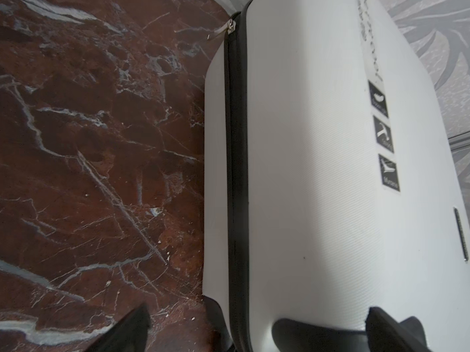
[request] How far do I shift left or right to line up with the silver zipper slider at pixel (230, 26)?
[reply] 24 mm left, more or less.
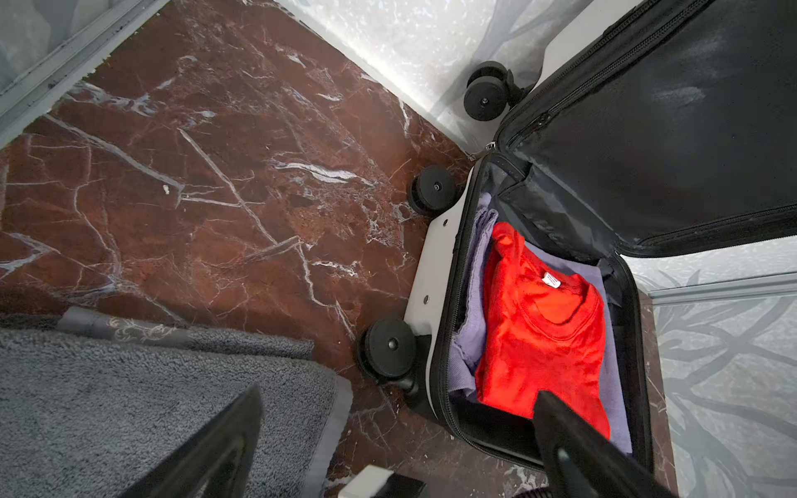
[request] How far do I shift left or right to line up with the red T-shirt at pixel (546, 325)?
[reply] 207 mm right, more or less.
